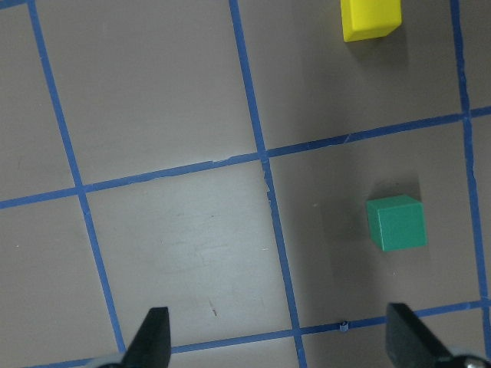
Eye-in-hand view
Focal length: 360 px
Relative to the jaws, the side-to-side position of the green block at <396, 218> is 0.15m to the right.
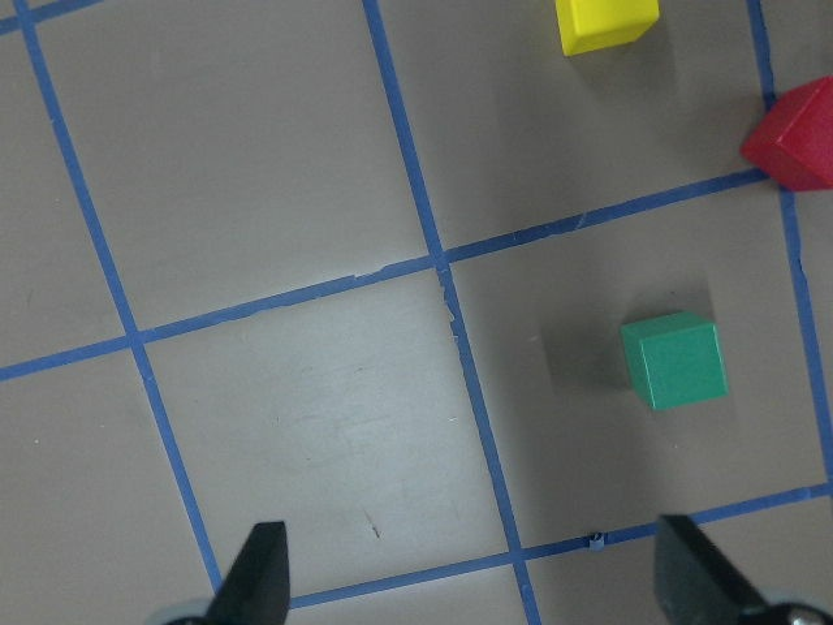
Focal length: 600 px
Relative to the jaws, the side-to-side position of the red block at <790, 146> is 0.21m to the right.
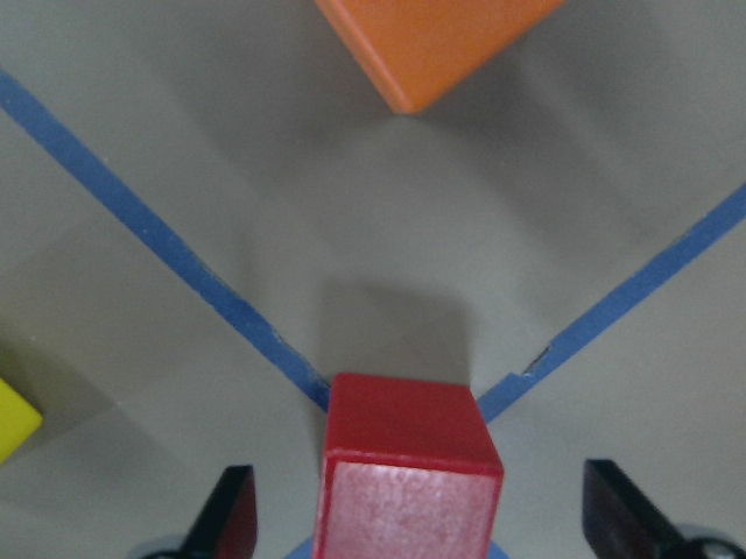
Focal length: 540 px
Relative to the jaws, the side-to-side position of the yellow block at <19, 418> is 0.13m to the left.
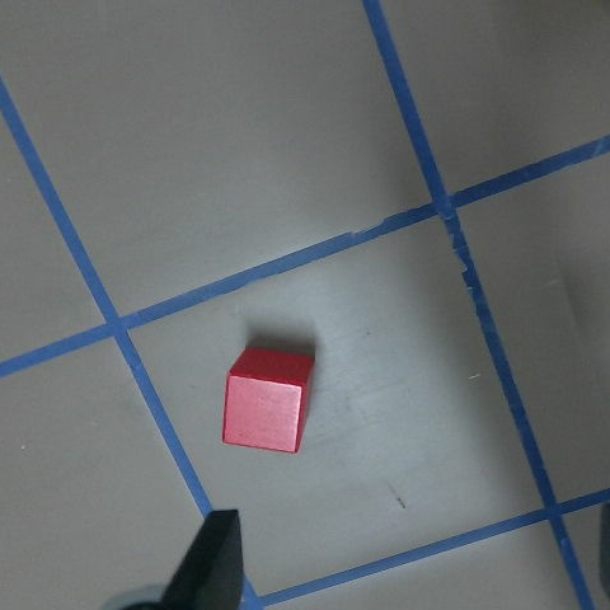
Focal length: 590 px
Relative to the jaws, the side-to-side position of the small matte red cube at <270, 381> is 0.08m to the left.
